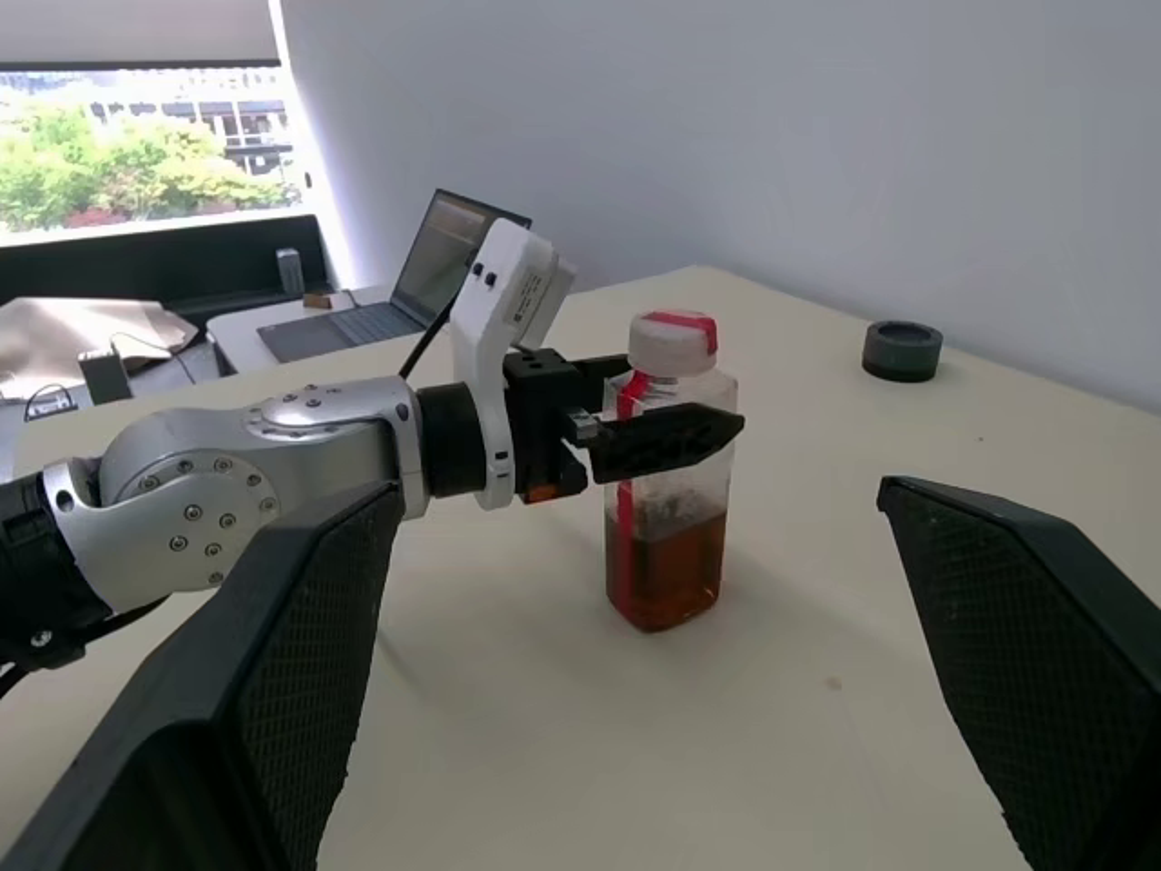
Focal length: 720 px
straight-line distance the bottle at (663, 518) to the cap at (672, 343)	3.2 inches
the cap at (672, 343) width	1.5 inches
the cap at (672, 343) camera distance	11.7 inches
